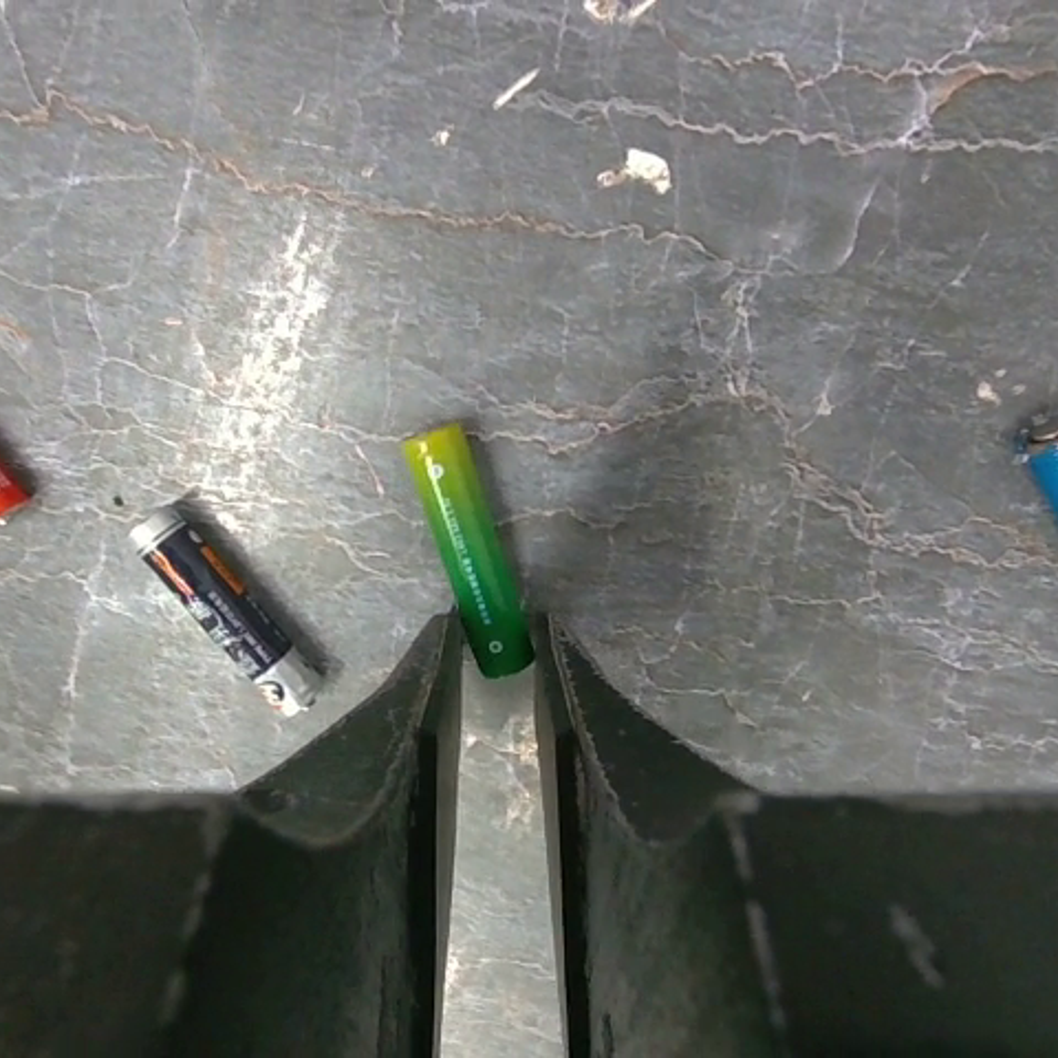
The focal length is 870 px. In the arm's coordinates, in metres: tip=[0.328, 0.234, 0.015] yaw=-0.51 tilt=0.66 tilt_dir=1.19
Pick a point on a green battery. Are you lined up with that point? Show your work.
Green battery: pixel (470, 554)
Where the gripper would land if it went straight down: (494, 635)
Error right in the picture ≈ -0.003 m
Error up in the picture ≈ 0.016 m
Picture right, in the arm's axes = (cos(yaw), sin(yaw)) = (cos(-0.51), sin(-0.51)) = (0.873, -0.488)
Picture up, in the arm's axes = (-sin(yaw), cos(yaw)) = (0.488, 0.873)
Move = error right × picture right + error up × picture up = -0.003 × (0.873, -0.488) + 0.016 × (0.488, 0.873) = (0.005, 0.015) m
New position = tip + move = (0.328, 0.234) + (0.005, 0.015) = (0.333, 0.249) m
Length of the move = √(0.005² + 0.015²) = 0.016 m
Lined up (within 0.02 m)? 0.016 < 0.02, so yes
